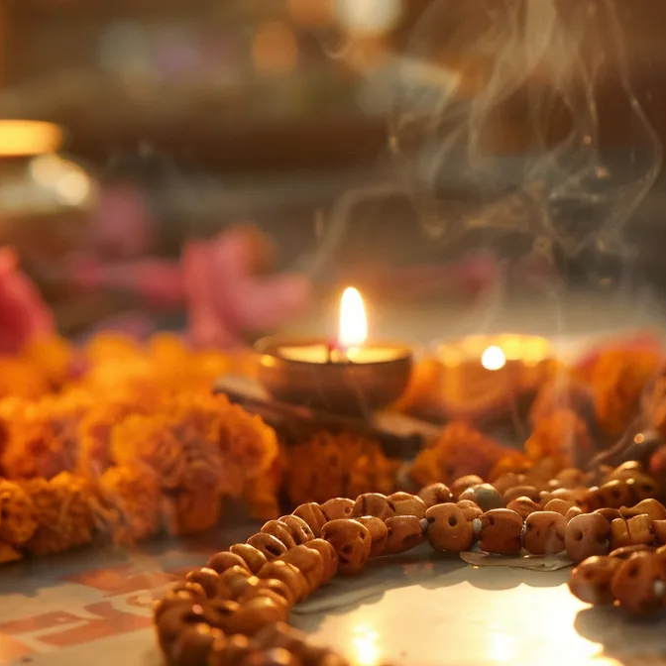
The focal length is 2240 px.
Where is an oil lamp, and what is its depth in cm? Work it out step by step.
Pixel: (335, 367)
Edge pixels: (259, 368), (413, 363)
Span in pixels = √((413 − 259)² + (368 − 363)²) = 154 px
Actual span ≈ 6.0 cm
Depth = focal length × actual span / span in pixels = 2240 × 6.0 / 154 = 87.3 cm
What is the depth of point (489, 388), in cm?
95.4
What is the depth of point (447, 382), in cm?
95.2
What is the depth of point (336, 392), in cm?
87.2
